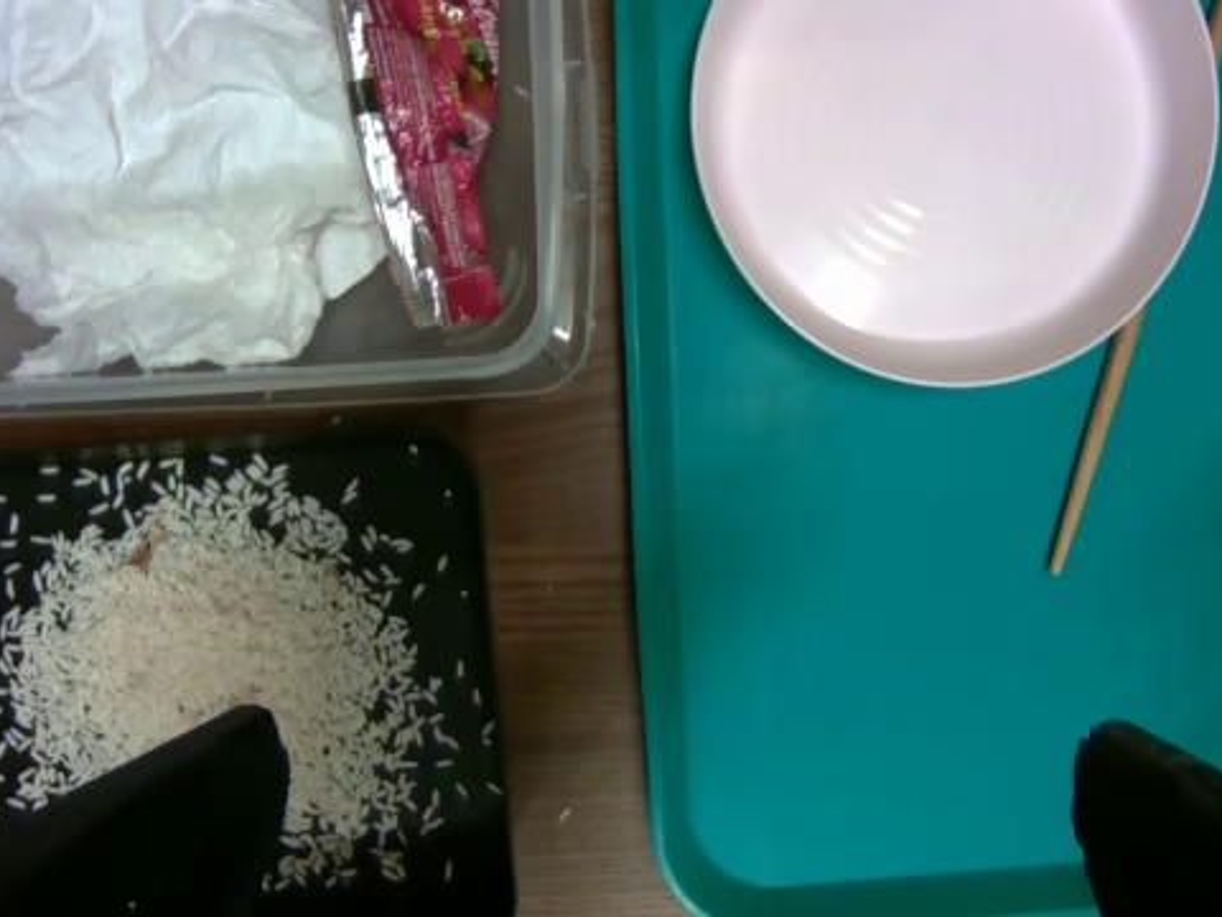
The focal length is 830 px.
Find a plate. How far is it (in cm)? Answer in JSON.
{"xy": [955, 143], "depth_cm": 30.1}
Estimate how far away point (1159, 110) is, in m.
0.30
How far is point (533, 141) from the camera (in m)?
0.29
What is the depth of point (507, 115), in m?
0.28
